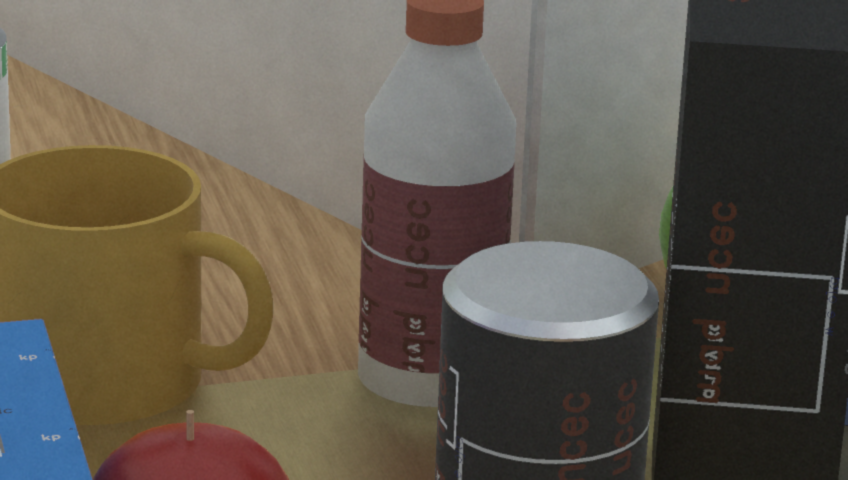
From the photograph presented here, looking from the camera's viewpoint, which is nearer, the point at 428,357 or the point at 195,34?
the point at 428,357

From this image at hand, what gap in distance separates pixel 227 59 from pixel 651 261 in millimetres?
233

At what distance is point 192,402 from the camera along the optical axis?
39.63 inches

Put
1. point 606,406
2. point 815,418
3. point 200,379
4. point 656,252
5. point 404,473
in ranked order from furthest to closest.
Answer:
point 656,252 > point 200,379 > point 404,473 > point 815,418 > point 606,406

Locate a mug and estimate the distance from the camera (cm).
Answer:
[119,276], 96.3 cm

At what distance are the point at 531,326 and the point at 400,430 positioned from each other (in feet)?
0.564

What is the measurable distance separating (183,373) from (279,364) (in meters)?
0.056

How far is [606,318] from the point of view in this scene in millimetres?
836

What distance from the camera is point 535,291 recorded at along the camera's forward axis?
0.853m

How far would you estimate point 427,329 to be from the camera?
996mm

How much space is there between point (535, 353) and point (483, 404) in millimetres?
29

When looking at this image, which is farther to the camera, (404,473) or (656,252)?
(656,252)

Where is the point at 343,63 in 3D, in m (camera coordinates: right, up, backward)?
(-0.037, 0.081, -1.154)

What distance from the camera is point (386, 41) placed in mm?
1127

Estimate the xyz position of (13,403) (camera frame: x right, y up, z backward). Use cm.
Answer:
(-13.7, -5.5, -84.1)

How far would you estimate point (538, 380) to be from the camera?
83.6cm

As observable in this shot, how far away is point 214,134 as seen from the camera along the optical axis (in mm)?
1246

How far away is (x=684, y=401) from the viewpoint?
35.60 inches
